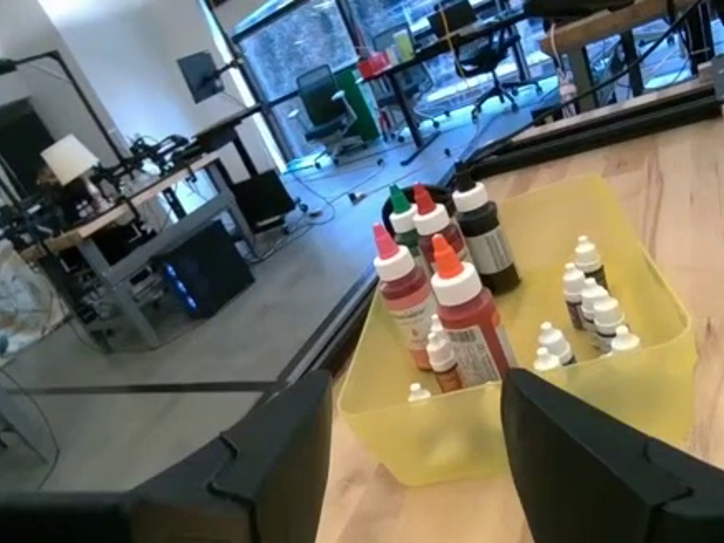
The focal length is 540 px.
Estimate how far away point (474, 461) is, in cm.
29.7
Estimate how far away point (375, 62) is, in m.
4.438
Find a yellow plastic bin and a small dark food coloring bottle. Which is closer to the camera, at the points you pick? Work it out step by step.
Yellow plastic bin: pixel (436, 439), depth ~ 29.1 cm
Small dark food coloring bottle: pixel (476, 209), depth ~ 43.6 cm
Compare the depths: 29.1 < 43.6
Closer to the camera: yellow plastic bin
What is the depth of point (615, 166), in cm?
61.4
